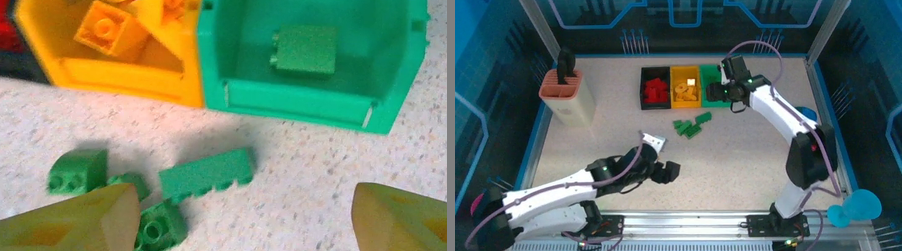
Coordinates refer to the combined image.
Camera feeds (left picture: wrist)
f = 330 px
The distance separating the green container at (298, 101) from the fingertips is 5 inches.
The left-right offset of the yellow container at (113, 76) with respect to the end effector is 4 inches left.
The along-axis distance from the fingertips to the yellow container at (113, 76) works out to 6 inches.
